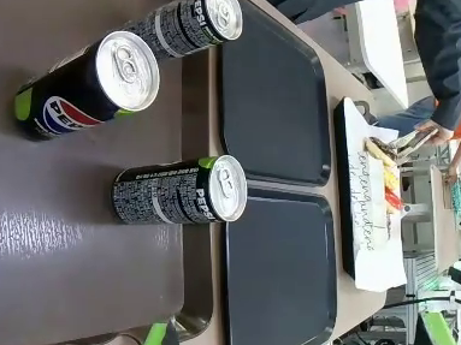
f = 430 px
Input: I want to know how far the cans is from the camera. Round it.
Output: 32 cm
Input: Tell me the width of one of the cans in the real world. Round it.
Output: 5 cm
